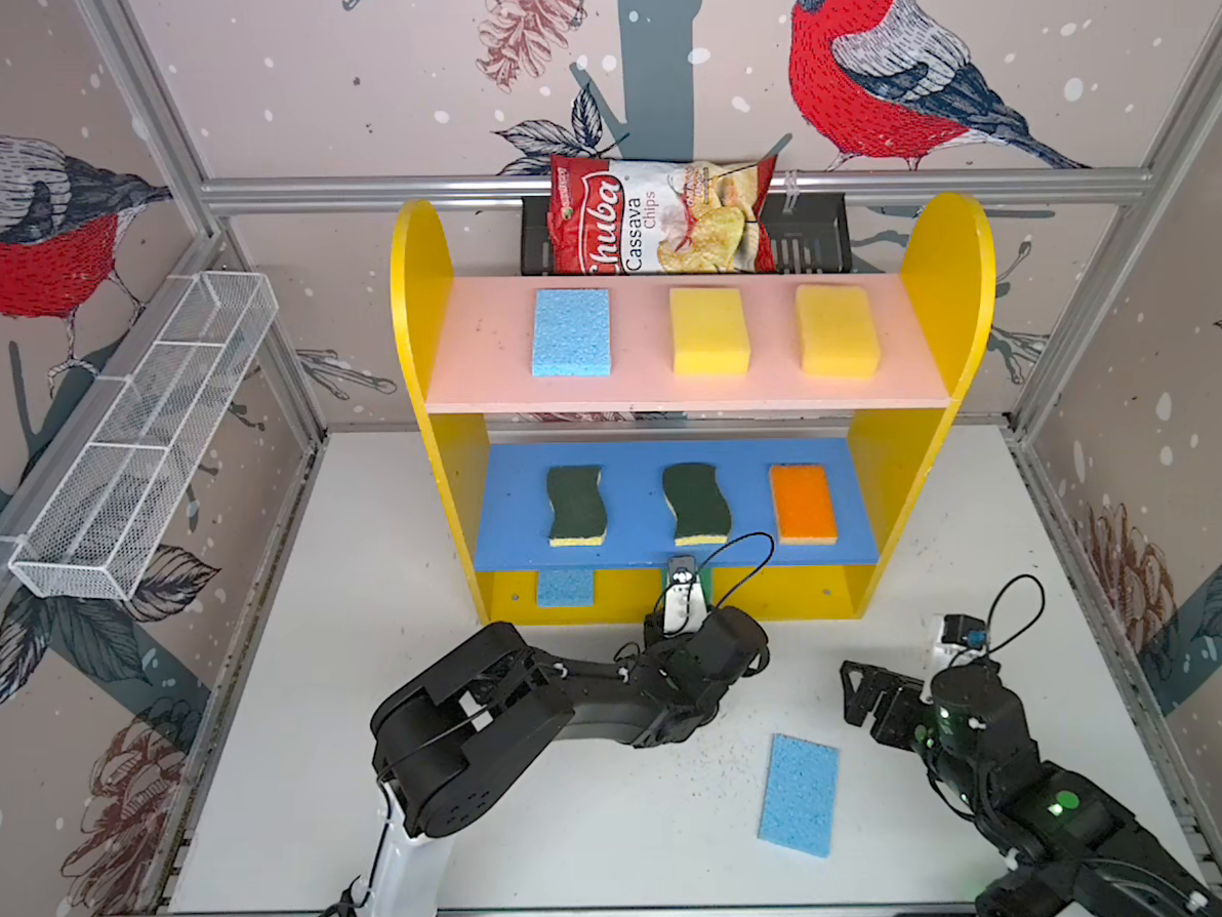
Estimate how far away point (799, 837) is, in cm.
81.0
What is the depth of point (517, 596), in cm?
101.0
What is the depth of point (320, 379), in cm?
120.2
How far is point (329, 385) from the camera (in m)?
1.218
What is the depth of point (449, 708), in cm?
51.7
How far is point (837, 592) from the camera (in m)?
1.017
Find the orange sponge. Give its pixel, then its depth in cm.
(804, 497), 93.3 cm
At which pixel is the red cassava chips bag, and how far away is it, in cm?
(608, 216), 88.9 cm
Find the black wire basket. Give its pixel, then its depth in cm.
(808, 225), 95.6 cm
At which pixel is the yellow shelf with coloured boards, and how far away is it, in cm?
(579, 436), 126.1 cm
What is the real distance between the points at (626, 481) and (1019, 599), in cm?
49.5
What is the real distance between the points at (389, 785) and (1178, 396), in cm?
99.4
